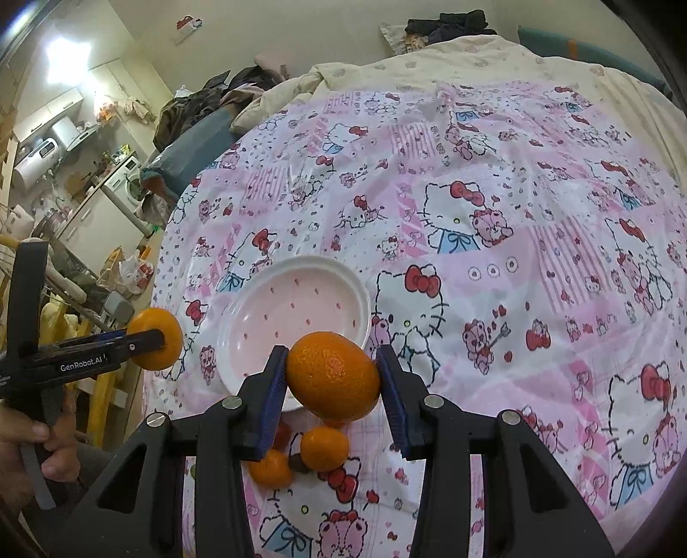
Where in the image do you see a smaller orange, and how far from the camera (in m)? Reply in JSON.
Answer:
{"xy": [332, 376], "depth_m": 0.095}

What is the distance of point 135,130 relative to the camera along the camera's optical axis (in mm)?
1895

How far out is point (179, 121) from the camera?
68.5cm

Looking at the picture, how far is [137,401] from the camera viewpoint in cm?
104.1

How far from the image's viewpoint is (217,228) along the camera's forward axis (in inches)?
19.13

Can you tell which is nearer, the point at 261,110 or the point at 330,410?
the point at 330,410

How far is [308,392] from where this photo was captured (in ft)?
0.313

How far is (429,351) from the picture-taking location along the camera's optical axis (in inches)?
8.96

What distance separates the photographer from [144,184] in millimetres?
448

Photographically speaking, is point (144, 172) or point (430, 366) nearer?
point (430, 366)

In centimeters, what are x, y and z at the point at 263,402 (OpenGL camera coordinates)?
(-2.3, -3.9, -8.1)

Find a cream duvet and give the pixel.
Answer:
(472, 56)

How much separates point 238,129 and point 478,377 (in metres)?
0.903

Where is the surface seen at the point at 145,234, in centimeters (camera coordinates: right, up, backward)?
(-192.4, 53.3, -219.1)

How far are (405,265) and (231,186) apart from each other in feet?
1.430

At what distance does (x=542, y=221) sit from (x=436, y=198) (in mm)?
151

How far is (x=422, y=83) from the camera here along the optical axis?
629 millimetres

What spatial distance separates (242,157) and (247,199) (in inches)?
5.91

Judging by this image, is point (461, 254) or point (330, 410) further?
point (461, 254)
